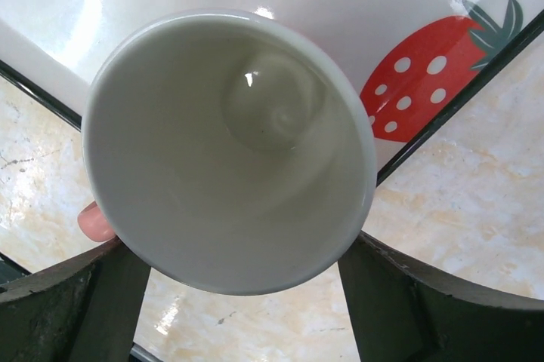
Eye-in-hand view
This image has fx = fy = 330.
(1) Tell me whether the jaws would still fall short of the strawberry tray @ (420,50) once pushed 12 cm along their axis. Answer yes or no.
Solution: no
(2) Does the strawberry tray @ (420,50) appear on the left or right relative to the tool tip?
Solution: right
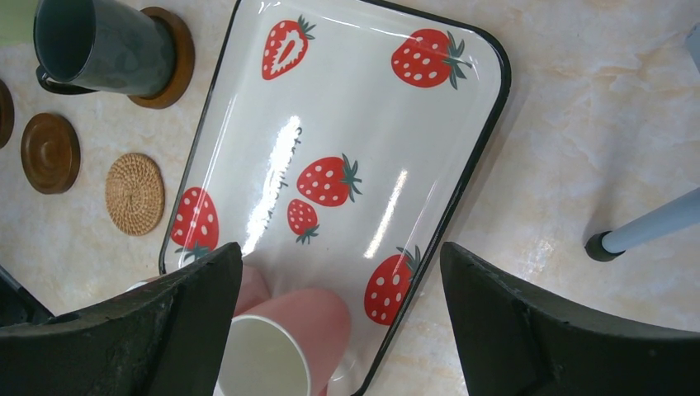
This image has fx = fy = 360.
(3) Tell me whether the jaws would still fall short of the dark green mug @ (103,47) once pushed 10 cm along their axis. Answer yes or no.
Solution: yes
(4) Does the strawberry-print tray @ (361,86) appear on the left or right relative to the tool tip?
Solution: right
